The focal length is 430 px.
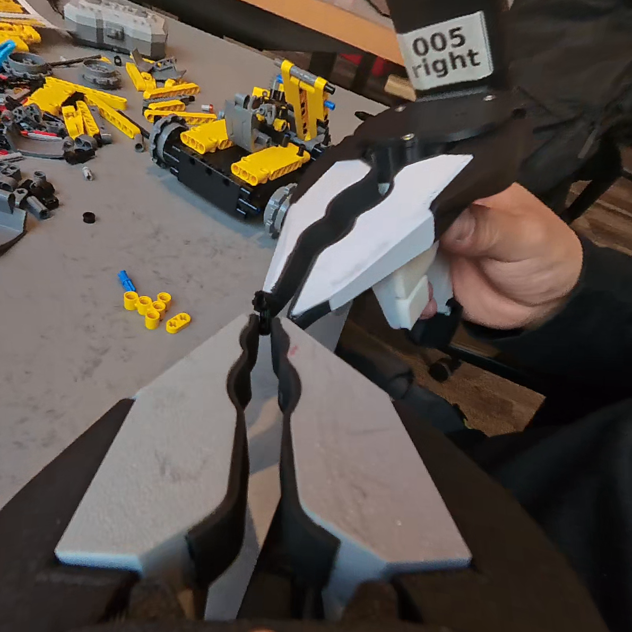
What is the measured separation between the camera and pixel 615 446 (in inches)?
7.59

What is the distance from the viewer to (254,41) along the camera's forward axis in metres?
0.677

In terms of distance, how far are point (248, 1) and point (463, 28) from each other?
0.513 meters

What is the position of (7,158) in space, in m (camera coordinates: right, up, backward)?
(-0.218, 0.108, -0.288)

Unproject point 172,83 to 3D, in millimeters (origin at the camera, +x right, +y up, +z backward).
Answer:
(-154, 238, -458)

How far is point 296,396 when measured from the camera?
0.317 feet

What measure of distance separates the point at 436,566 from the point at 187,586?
1.57 inches

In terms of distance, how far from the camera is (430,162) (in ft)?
0.635

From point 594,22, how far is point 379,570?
1.192 meters

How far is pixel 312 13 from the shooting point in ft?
1.968

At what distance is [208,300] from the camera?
25.7 centimetres

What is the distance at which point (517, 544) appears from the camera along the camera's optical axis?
67 millimetres

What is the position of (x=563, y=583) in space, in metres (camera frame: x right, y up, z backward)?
(0.035, -0.039, -0.062)

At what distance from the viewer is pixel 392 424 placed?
9.0 cm

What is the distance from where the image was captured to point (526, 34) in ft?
3.210

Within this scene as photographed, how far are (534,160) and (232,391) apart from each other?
102.2cm

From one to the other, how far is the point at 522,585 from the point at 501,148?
16.8 cm

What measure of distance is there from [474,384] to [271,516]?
4.120ft
